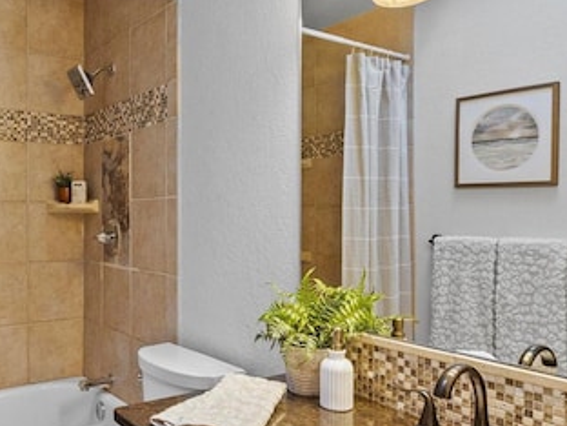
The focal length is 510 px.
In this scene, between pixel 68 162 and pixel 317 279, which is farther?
pixel 68 162

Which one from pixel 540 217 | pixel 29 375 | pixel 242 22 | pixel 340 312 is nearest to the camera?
pixel 540 217

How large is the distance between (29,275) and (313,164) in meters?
1.63

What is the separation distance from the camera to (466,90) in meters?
1.18

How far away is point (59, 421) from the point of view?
2277 mm

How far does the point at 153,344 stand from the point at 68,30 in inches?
65.4

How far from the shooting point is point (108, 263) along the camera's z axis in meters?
2.31

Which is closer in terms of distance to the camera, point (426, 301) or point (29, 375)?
point (426, 301)

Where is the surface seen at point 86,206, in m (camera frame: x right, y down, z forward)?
(-0.94, -0.03, 2.30)

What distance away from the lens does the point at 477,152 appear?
3.80ft

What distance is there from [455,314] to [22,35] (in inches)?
88.7

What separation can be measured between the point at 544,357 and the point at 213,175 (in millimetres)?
1072

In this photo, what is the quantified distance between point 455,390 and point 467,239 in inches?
12.0

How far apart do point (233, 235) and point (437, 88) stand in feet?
2.46

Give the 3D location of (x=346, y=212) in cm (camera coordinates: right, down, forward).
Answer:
(15, 0, 140)

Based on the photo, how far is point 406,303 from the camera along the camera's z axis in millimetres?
1243

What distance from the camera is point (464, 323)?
115 centimetres

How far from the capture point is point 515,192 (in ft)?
3.60

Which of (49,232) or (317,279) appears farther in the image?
(49,232)

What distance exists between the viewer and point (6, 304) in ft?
7.30

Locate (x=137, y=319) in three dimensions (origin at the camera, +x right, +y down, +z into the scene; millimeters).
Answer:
(-630, 457, 2097)

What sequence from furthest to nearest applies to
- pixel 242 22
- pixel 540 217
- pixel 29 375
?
pixel 29 375 → pixel 242 22 → pixel 540 217

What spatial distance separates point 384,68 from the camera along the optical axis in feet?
4.35
